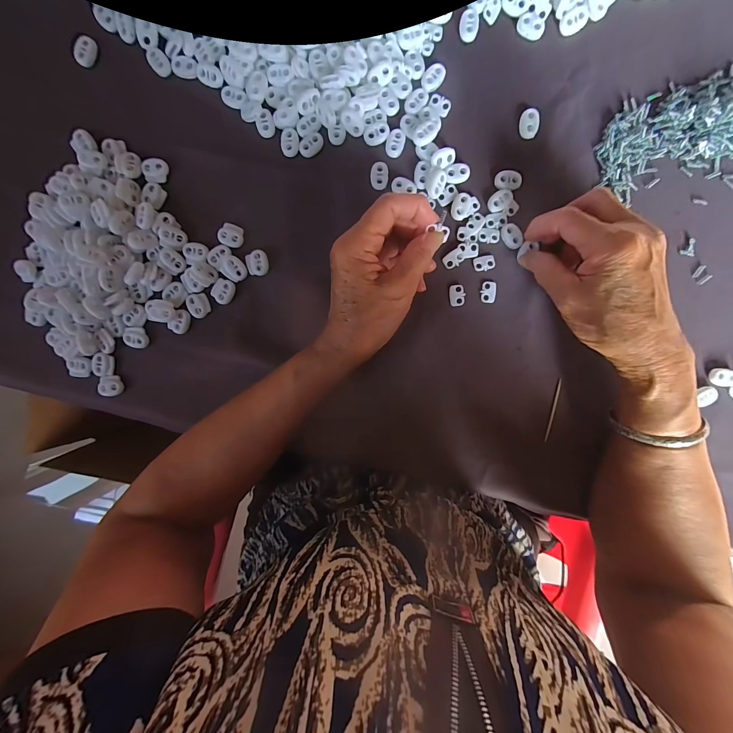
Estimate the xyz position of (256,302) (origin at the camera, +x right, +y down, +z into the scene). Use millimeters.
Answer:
(-101, -59, 296)

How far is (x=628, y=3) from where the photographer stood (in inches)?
10.48

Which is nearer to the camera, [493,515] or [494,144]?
[494,144]

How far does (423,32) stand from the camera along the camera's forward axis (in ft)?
0.871

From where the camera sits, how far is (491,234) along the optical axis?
0.934 ft

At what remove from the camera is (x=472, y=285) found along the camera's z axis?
29.0 centimetres

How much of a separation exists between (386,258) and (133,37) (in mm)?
288

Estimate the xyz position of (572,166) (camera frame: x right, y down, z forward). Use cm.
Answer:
(17.9, -17.4, 27.8)

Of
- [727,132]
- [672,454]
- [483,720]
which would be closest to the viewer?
[483,720]

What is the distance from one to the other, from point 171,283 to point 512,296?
1.011ft

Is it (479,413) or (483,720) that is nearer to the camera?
(483,720)

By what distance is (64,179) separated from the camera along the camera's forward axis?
0.277 m

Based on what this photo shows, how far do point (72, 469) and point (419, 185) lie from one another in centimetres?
79.2

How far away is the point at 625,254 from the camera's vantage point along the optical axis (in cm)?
21.0

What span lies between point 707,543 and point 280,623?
307 mm

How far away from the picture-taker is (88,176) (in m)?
0.279

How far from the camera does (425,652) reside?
0.546 ft

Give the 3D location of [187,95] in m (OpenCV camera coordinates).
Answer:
(-0.155, -0.236, 0.279)

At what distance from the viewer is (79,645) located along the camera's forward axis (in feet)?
0.536

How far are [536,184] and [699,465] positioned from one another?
0.834 feet

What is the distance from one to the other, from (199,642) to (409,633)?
114mm

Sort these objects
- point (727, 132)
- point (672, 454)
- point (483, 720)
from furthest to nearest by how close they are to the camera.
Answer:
point (727, 132) > point (672, 454) > point (483, 720)

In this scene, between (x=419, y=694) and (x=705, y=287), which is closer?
(x=419, y=694)
